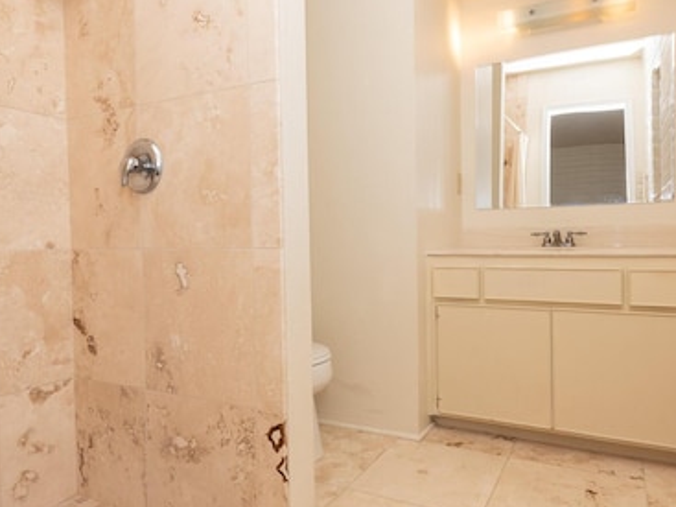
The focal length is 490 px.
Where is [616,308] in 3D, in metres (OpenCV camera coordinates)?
(1.03, 0.20, 1.77)

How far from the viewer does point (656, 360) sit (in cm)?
172

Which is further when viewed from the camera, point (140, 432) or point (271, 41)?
point (140, 432)

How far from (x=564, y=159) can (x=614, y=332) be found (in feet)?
2.98

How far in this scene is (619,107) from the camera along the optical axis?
2.19m

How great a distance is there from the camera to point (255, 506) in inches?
54.1

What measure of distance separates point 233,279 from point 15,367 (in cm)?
75

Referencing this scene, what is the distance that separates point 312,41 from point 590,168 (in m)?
1.43

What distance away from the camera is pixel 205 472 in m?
1.43

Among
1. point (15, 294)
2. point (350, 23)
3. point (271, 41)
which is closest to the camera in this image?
point (271, 41)

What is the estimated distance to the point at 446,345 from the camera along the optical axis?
2.09m

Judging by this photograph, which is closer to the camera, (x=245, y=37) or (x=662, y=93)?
(x=245, y=37)

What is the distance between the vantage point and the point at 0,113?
147 centimetres

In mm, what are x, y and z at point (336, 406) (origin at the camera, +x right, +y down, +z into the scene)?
(-2, 677, 2228)

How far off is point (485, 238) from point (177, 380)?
65.7 inches

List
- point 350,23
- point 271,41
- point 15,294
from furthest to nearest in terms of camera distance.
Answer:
point 350,23 > point 15,294 > point 271,41

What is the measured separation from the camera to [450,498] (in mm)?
1582

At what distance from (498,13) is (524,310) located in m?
1.54

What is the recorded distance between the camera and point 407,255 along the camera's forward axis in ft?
6.61

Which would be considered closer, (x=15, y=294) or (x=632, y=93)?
(x=15, y=294)

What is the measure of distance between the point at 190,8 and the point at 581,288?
163 cm

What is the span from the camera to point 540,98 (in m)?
2.34

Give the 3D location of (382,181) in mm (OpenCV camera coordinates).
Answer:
(192, -309, 2041)
